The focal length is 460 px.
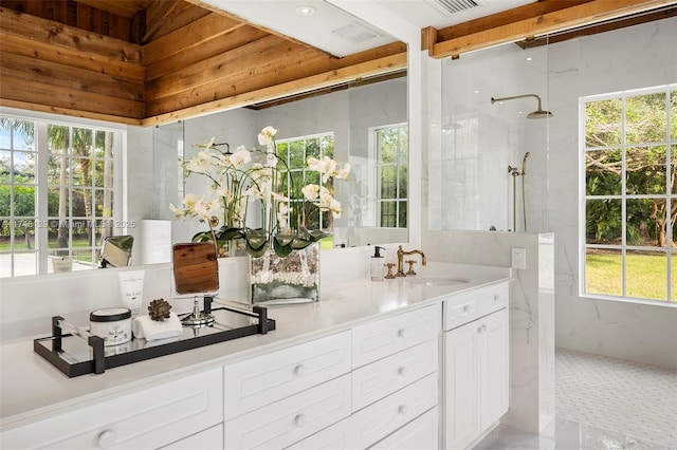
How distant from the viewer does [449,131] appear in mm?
3148

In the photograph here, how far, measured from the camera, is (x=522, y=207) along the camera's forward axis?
10.2ft

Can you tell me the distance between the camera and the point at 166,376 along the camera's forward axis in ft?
3.55

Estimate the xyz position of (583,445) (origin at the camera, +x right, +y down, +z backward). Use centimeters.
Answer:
(134, 121, -254)

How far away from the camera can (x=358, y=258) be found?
2.60 m

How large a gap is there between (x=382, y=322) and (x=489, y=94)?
83.2 inches

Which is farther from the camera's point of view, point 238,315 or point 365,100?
point 365,100

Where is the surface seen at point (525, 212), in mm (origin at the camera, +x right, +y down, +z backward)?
(1234, -80, -3066)

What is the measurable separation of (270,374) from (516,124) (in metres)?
2.54

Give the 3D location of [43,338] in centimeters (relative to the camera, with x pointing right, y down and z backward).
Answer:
(-81, 31, -128)

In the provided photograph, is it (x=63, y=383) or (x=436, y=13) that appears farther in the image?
(x=436, y=13)

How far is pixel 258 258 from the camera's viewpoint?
1.82 meters

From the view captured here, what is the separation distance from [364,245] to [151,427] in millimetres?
1740

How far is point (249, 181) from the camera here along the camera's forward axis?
1.94 metres

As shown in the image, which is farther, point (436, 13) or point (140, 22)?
point (436, 13)

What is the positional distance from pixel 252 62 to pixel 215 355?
4.39 feet

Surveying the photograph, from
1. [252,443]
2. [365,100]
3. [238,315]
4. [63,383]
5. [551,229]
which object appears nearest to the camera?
[63,383]

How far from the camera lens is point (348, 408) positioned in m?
1.60

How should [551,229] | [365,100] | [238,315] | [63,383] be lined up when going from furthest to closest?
[551,229], [365,100], [238,315], [63,383]

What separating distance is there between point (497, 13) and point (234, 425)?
275 cm

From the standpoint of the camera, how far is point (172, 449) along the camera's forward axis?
3.64 ft

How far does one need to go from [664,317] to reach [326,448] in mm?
3572

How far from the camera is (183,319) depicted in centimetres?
148
